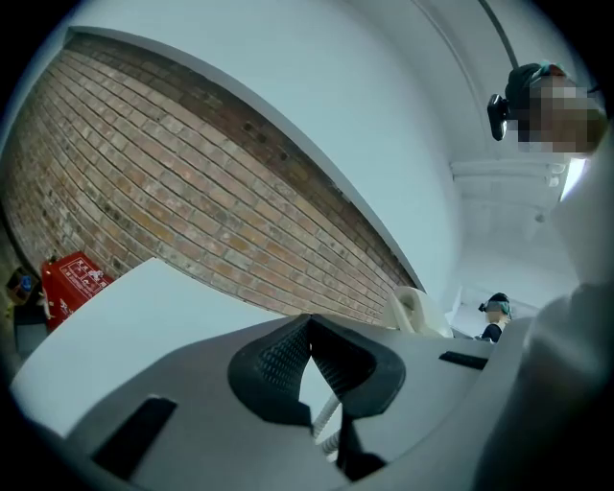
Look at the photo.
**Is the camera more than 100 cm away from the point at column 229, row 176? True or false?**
false

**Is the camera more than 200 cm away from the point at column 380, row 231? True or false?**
false

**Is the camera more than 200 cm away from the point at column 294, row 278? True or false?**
false

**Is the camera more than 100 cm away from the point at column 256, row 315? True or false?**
false

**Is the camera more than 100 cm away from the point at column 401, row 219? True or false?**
false

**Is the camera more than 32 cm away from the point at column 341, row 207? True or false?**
true

